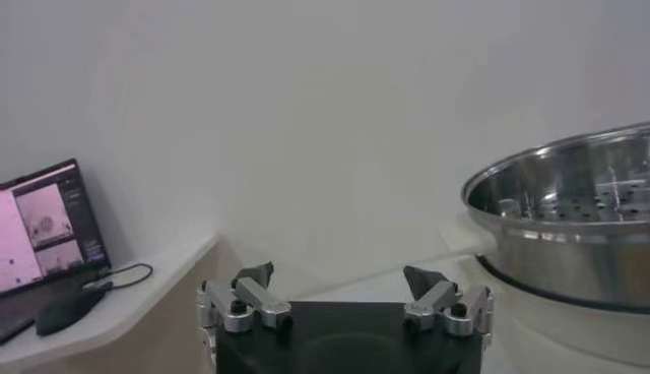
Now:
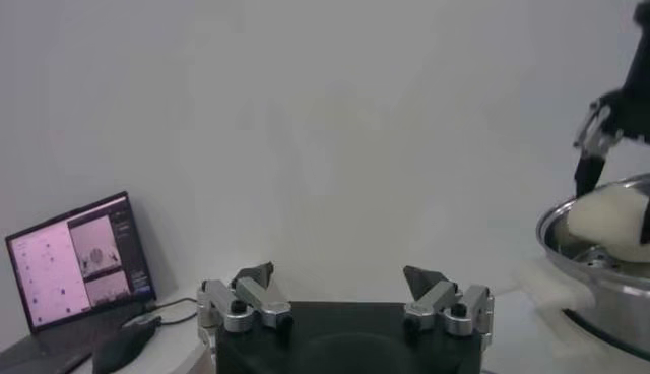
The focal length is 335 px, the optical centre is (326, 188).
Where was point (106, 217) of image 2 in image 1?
[54, 185]
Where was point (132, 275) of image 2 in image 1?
[85, 244]
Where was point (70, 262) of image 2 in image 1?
[18, 232]
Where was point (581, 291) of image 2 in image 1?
[488, 239]
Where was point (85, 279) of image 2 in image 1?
[35, 249]
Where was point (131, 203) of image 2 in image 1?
[81, 171]
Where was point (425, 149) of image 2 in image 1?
[375, 118]
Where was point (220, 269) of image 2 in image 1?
[177, 238]
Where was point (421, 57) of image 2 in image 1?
[372, 25]
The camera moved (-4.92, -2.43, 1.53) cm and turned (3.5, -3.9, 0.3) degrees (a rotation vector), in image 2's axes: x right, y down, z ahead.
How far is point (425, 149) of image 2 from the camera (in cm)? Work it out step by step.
Match in image 1: (375, 118)
Lens distortion: small
Without the rotation = (375, 118) rotated by (-3.5, 3.9, -0.3) degrees = (398, 138)
Parallax in x = 398 − 425 = -27 px
Pixels from centre = 398 − 326 = 72 px
Depth = (focal length × move right − pixels from centre × move ahead) / parallax = (335 × (-4.92) − 72 × 1.53) / (-27) = (-1648.2 − 110.16) / (-27) = -1758.36 / (-27) = 65.1 cm
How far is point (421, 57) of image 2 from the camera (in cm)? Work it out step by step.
Match in image 1: (372, 25)
Lens distortion: small
Without the rotation = (372, 25) rotated by (-3.5, 3.9, -0.3) degrees = (393, 48)
Parallax in x = 393 − 421 = -28 px
Pixels from centre = 393 − 326 = 67 px
Depth = (focal length × move right − pixels from centre × move ahead) / parallax = (335 × (-4.92) − 67 × 1.53) / (-28) = (-1648.2 − 102.51) / (-28) = -1750.71 / (-28) = 62.5 cm
